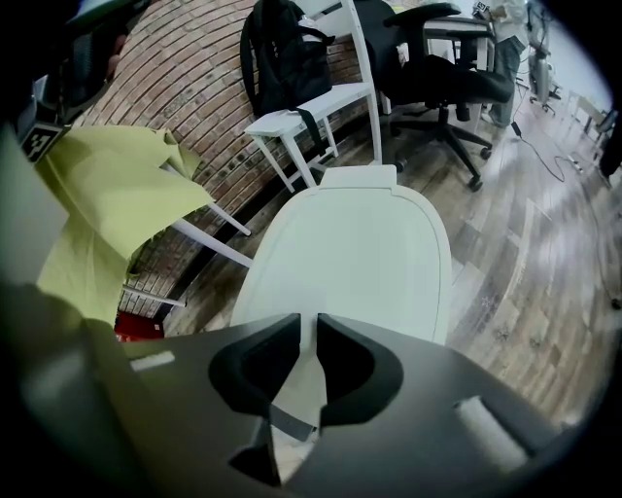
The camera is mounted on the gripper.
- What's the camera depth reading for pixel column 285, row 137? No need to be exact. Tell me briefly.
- Around 330 mm.
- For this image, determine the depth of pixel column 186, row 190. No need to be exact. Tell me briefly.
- 169 mm.
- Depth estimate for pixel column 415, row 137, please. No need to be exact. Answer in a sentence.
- It's 695 mm away.
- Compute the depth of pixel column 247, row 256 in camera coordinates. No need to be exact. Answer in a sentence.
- It's roughly 768 mm from the lens.
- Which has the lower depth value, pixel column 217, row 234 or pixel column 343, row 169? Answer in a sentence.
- Pixel column 343, row 169 is closest.
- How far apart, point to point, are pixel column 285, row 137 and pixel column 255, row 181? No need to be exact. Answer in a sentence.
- My estimate is 534 mm.
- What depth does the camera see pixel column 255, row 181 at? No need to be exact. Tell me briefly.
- Around 787 mm.
